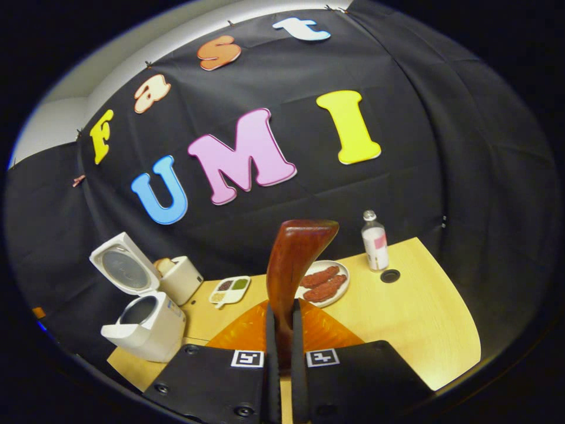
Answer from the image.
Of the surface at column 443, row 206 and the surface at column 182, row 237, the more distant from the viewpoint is the surface at column 182, row 237.
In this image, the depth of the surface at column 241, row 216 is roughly 73 cm.
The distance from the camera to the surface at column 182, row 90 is 57 cm.
